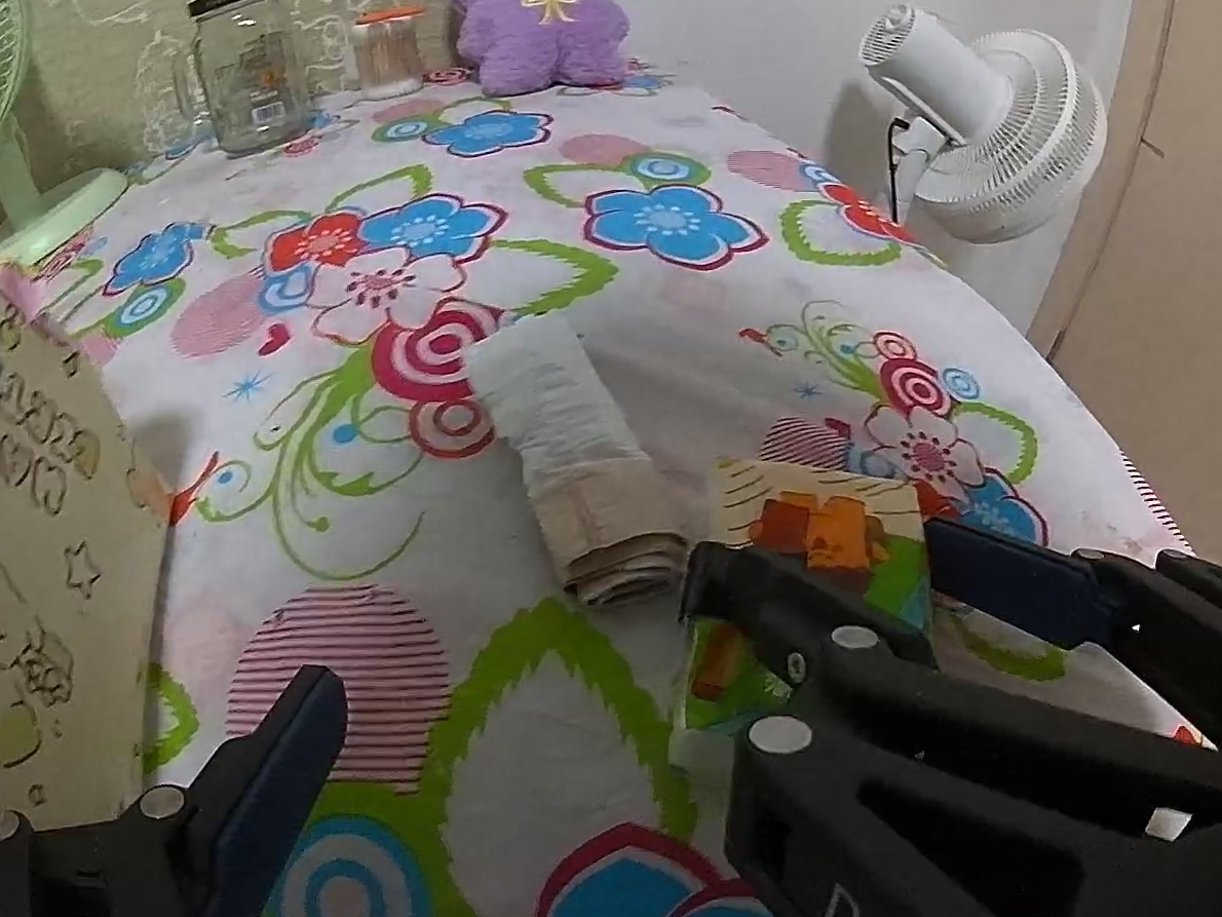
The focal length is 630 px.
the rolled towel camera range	160 millimeters
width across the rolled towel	32 millimeters
